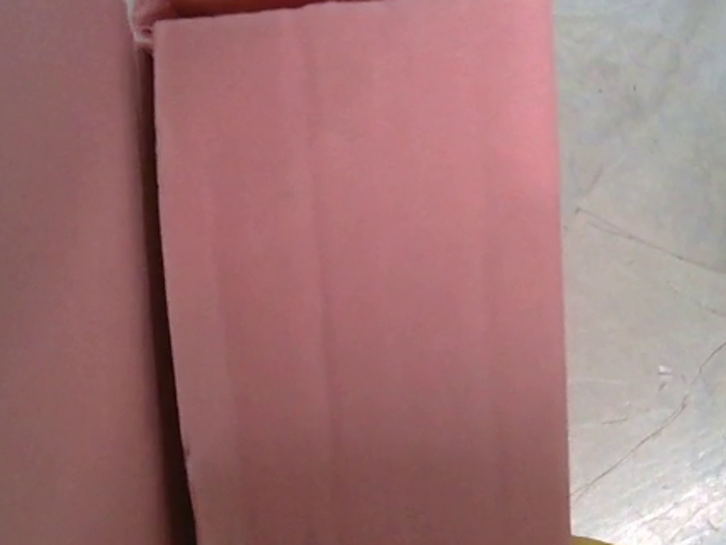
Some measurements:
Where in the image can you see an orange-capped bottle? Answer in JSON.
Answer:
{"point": null}
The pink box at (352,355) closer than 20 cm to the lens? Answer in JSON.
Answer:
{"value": true}
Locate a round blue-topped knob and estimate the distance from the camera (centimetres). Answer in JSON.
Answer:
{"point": null, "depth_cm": null}
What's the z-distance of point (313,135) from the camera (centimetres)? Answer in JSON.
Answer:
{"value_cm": 6.5}
